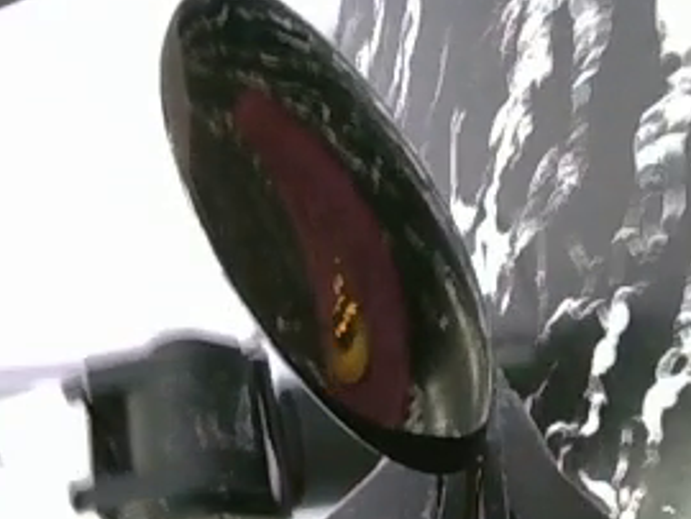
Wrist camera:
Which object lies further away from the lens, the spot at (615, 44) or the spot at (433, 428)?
the spot at (615, 44)

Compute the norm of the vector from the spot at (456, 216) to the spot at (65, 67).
33.3 cm

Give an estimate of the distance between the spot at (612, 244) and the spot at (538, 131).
6.6 cm

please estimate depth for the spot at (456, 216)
44.6 cm

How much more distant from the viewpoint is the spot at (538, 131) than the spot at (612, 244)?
4.9 cm

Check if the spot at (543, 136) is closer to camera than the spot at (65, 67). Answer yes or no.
yes

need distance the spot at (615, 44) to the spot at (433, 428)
23.5 cm

